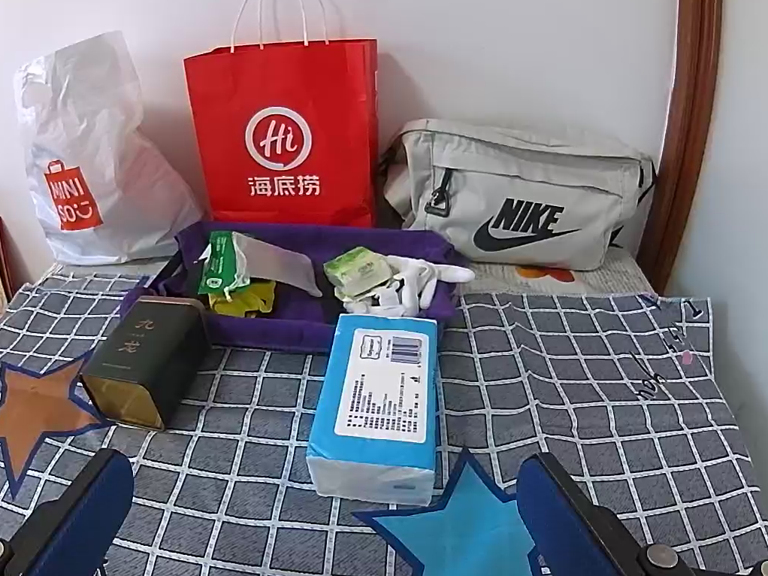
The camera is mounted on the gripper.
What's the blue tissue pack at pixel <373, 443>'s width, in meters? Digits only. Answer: 0.088
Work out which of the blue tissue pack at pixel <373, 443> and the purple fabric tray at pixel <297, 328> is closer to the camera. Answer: blue tissue pack
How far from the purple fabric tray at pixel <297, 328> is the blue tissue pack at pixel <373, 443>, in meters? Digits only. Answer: 0.169
